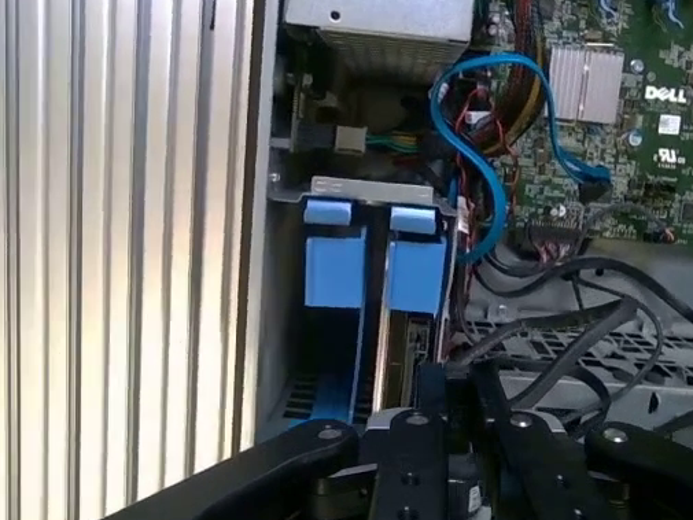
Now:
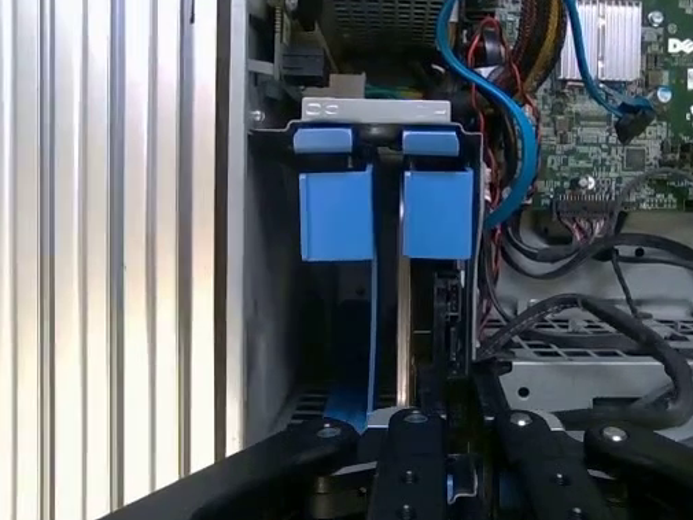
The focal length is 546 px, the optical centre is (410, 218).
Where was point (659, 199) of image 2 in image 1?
[620, 229]
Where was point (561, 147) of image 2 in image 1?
[539, 177]
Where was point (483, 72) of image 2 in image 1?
[473, 115]
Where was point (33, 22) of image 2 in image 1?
[67, 26]
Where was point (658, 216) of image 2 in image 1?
[618, 242]
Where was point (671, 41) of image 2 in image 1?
[649, 89]
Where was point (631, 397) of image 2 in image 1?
[568, 409]
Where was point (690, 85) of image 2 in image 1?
[661, 130]
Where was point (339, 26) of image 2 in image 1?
[347, 70]
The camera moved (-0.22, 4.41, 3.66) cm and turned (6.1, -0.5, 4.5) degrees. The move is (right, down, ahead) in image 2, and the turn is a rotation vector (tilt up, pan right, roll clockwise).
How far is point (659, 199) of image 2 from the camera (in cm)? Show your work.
Match in image 1: (620, 229)
Lens distortion: small
Corrected for the turn = (620, 229) rotated by (-6.1, 0.5, -4.5) degrees = (629, 271)
Shift in y = 271 - 199 = 72 px
Pixels from centre = 271 - 218 = 53 px
Depth = (focal length * move down - pixels from centre * move ahead) / shift = (546 * 4.41 - 53 * 3.66) / 72 = (2407.86 - 193.98) / 72 = 2213.88 / 72 = 30.7 cm
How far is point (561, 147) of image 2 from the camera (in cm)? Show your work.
Match in image 1: (539, 177)
Lens distortion: small
Corrected for the turn = (539, 177) rotated by (-6.1, 0.5, -4.5) degrees = (542, 225)
Shift in y = 225 - 147 = 78 px
Pixels from centre = 225 - 218 = 7 px
Depth = (focal length * move down - pixels from centre * move ahead) / shift = (546 * 4.41 - 7 * 3.66) / 78 = (2407.86 - 25.62) / 78 = 2382.24 / 78 = 30.5 cm
